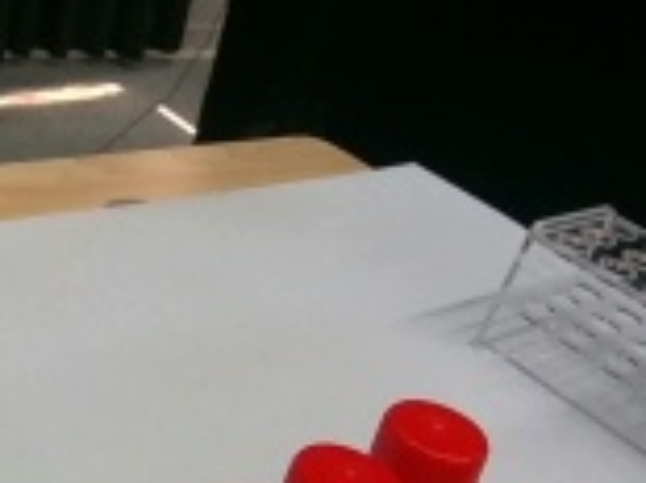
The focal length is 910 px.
Now find how far the surface at (389, 185) is from the surface at (393, 89). Measure in millimeters. Looks like 853 mm.
Find the distance between the surface at (560, 468) and the camera. Measure in millimeters. Its depth is about 424 mm.
please estimate depth for the surface at (231, 131)
Measure in millimeters. Roughly 1697 mm from the viewpoint.
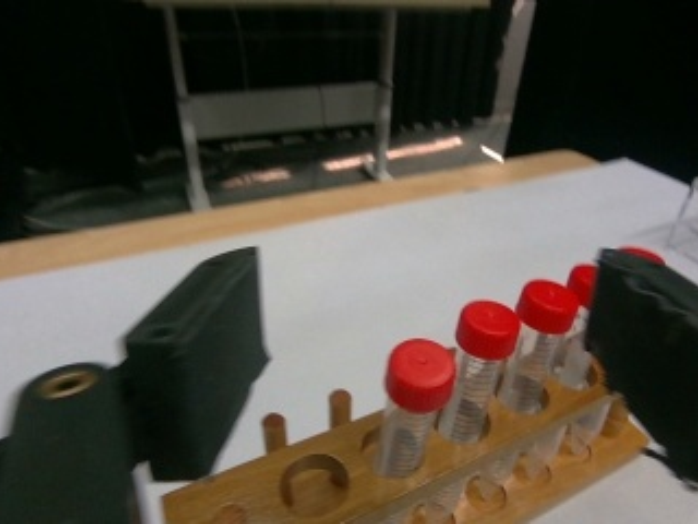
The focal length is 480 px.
Now find how far the surface at (498, 483) is from the surface at (688, 116). Measure in millimeters. Looks like 1207 mm.
Find the distance between the surface at (304, 232) and the camera. Measure in millimeters. Its depth is about 459 mm.
please estimate depth for the surface at (461, 420)
Measure in millimeters. Roughly 171 mm from the viewpoint.
